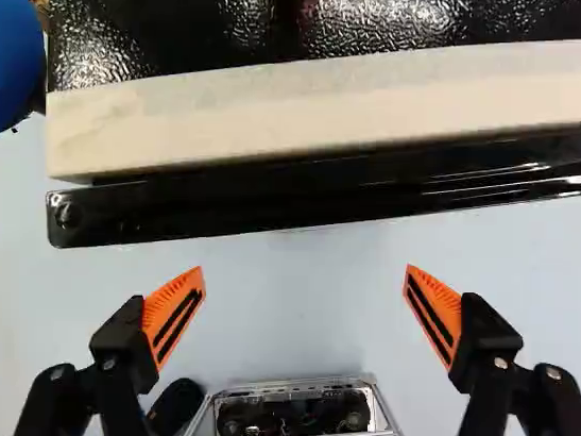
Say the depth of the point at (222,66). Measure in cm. 14.5
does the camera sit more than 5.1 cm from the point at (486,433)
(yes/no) Yes
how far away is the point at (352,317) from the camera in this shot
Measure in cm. 91.0
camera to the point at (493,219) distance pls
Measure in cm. 90.8
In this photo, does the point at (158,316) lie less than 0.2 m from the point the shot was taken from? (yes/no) Yes
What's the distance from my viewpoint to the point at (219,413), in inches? 31.7
